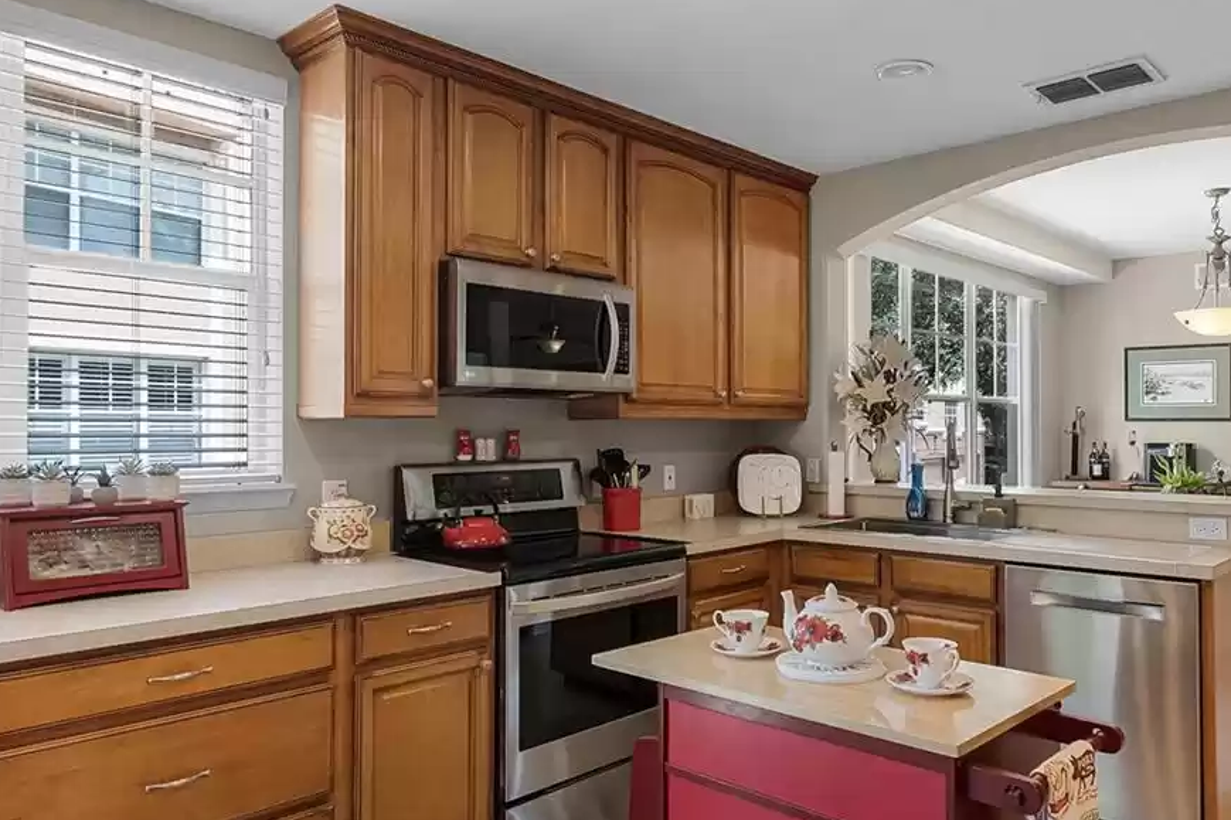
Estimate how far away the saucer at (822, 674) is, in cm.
177.8
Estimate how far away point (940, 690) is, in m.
1.711
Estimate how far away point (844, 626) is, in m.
1.829
